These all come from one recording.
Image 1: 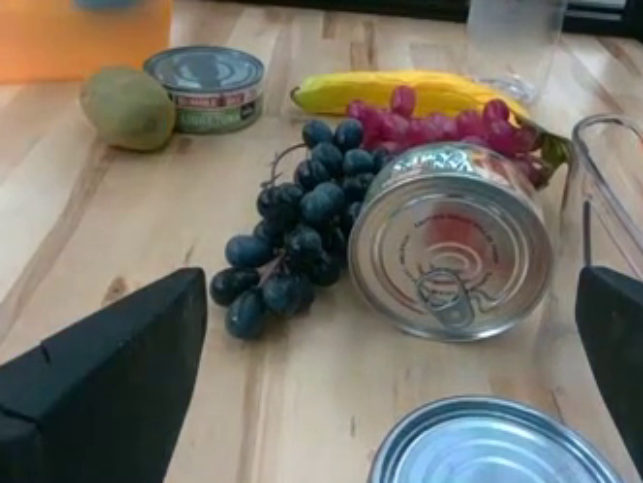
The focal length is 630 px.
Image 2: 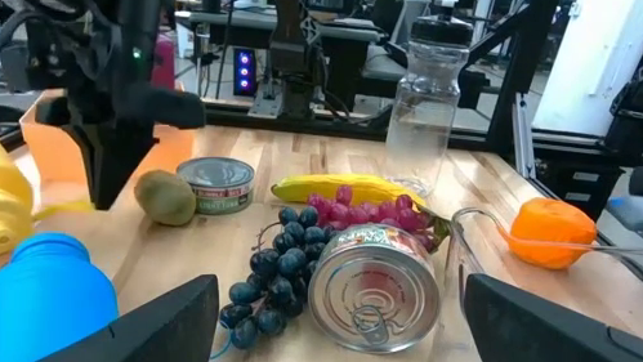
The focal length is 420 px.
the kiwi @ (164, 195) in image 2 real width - 6 cm.
